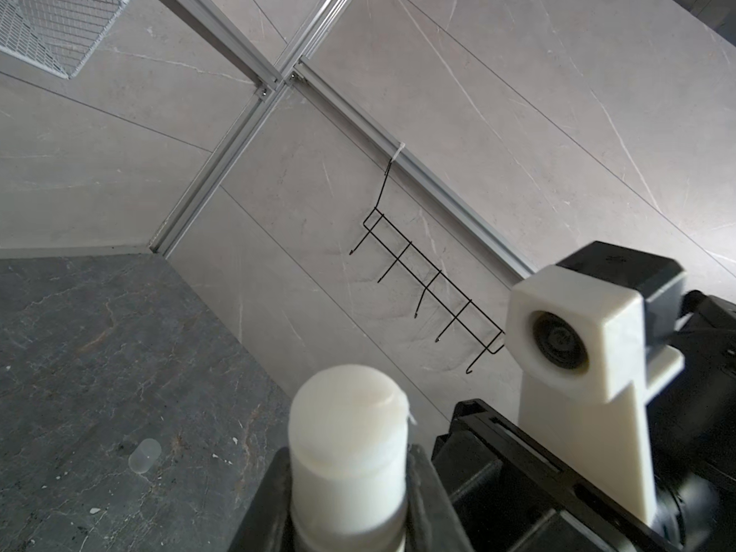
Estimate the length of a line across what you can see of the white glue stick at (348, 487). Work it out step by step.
Actual span ~ 2.0 cm
Opposite edges: (292, 487), (405, 487)
Span in pixels = 405 - 292 = 113 px
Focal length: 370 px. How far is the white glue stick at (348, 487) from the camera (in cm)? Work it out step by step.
Depth = focal length * actual span / span in pixels = 370 * 2.0 / 113 = 6.5 cm
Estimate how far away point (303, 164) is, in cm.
77.2
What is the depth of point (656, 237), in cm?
62.9
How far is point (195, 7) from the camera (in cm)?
49.5
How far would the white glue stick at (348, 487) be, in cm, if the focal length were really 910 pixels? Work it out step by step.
Depth = focal length * actual span / span in pixels = 910 * 2.0 / 113 = 16.1 cm
